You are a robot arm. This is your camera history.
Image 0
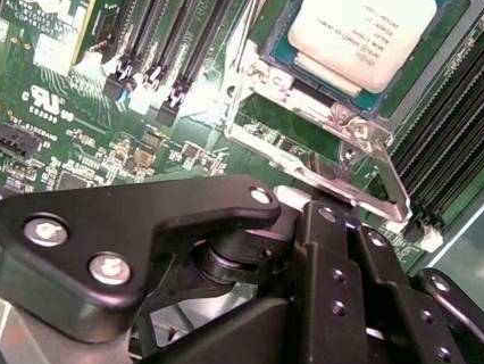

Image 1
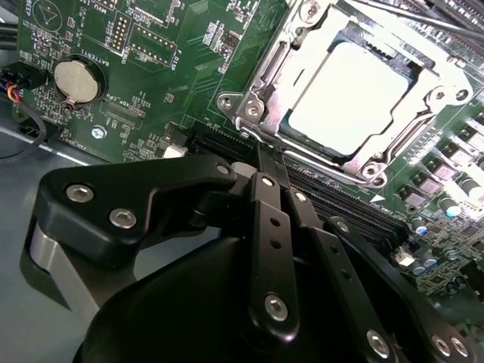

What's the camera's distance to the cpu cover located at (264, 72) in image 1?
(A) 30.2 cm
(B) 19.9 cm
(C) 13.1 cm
C
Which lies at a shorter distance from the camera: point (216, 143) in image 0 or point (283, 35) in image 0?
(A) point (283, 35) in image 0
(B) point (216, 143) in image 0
A
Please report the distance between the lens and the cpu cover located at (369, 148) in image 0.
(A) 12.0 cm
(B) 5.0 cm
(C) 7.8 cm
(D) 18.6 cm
D
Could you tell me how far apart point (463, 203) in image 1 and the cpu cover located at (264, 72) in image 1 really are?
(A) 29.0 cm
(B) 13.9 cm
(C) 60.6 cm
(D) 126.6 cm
B
